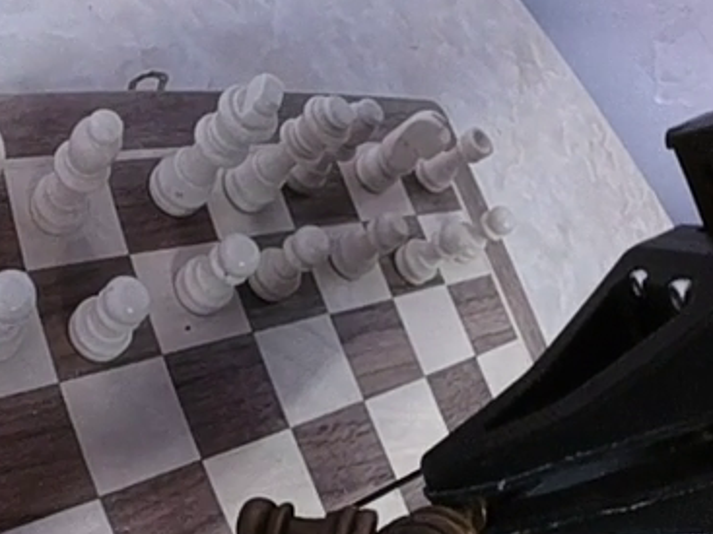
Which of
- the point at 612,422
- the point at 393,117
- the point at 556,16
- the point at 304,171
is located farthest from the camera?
the point at 556,16

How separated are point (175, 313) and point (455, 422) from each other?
0.355ft

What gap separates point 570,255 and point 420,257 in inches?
7.02

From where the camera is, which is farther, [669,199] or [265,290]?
[669,199]

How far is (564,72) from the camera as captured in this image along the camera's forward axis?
0.498 metres

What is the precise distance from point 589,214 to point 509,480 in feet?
1.118

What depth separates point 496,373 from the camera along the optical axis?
26.2 centimetres

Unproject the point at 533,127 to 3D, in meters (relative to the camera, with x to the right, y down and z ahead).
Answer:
(0.113, -0.091, 0.426)

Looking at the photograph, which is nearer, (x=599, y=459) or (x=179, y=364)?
(x=599, y=459)

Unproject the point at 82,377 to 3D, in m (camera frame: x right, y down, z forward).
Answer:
(-0.069, 0.027, 0.161)

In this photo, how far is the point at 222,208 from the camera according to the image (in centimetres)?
21.0

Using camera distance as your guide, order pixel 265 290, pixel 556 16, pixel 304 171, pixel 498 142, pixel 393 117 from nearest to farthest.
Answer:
pixel 265 290
pixel 304 171
pixel 393 117
pixel 498 142
pixel 556 16

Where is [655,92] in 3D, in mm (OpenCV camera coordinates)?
(266, -160, 563)

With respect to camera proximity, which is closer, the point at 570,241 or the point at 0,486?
the point at 0,486

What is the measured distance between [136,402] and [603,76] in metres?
0.543

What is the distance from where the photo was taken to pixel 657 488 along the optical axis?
0.112 meters

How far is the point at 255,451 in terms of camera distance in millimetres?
183

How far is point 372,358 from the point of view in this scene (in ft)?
0.736

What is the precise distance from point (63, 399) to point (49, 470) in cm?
1.8

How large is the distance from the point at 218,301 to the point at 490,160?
0.745 feet

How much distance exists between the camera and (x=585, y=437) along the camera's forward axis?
11.4 cm

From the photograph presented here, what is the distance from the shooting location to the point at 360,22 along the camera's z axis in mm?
346

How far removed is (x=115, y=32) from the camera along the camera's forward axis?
0.793 ft
